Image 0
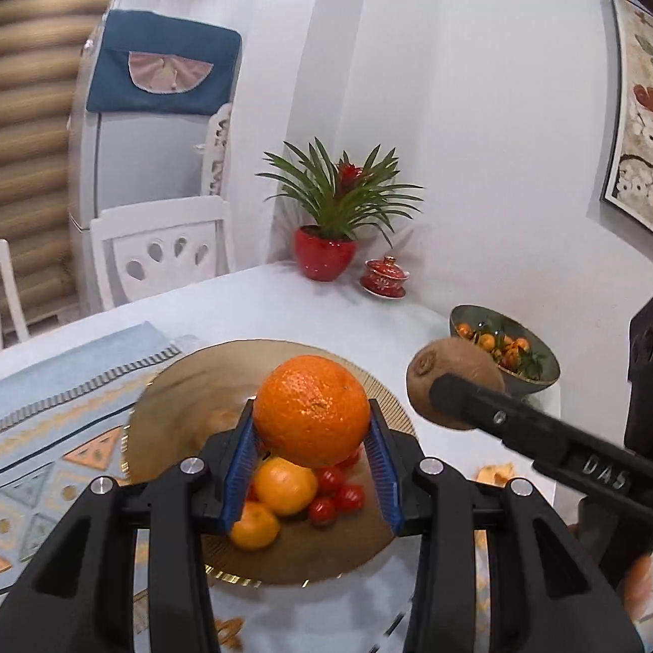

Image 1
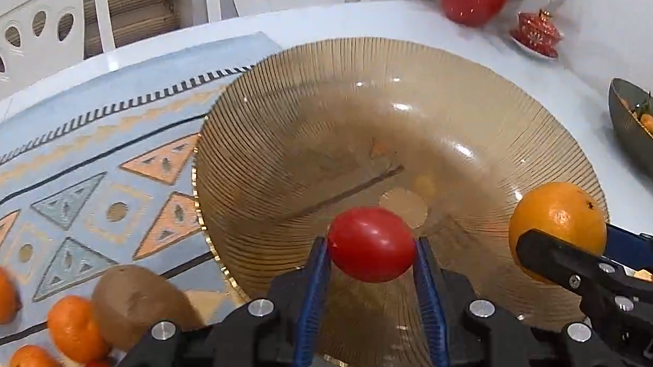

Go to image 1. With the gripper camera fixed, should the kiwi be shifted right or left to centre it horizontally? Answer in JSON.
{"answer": "right"}
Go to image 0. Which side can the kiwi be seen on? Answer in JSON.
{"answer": "right"}
